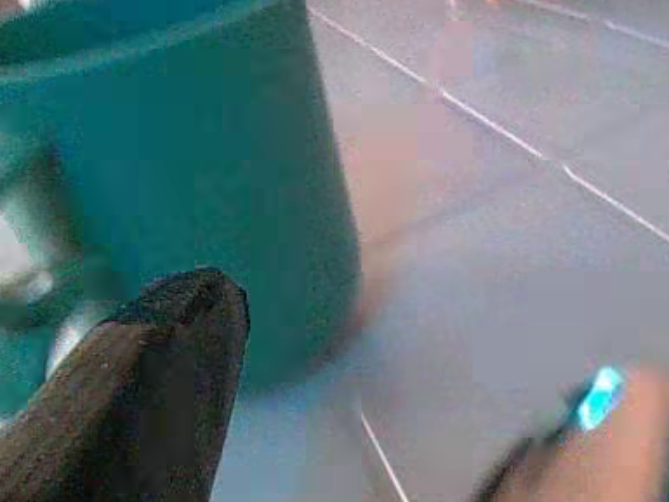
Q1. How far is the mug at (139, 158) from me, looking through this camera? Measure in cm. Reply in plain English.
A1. Relative to the camera, the mug at (139, 158) sits at a depth of 13.2 centimetres.

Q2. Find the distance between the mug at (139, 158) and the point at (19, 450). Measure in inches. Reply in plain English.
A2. The actual distance between the mug at (139, 158) and the point at (19, 450) is close to 3.0 inches.

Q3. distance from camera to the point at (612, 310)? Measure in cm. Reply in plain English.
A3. The point at (612, 310) sits 18.0 centimetres from the camera.

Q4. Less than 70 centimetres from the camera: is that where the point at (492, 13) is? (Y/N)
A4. Y

